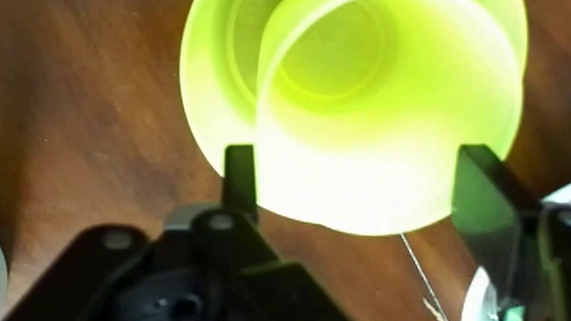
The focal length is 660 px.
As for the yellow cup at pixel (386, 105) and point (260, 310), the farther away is the yellow cup at pixel (386, 105).
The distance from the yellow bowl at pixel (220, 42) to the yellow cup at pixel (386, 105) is 68mm.
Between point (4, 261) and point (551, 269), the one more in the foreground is point (551, 269).
